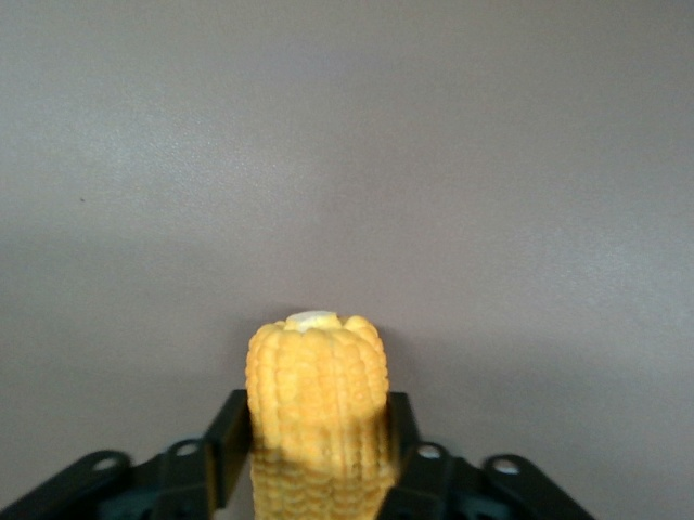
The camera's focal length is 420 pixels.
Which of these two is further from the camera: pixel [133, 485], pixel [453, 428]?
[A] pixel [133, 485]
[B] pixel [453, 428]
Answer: B
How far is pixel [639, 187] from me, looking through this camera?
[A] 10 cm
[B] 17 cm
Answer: B
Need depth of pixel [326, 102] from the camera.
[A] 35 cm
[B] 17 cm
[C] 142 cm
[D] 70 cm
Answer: B
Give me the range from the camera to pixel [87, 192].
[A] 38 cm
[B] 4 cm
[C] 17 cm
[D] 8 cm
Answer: C
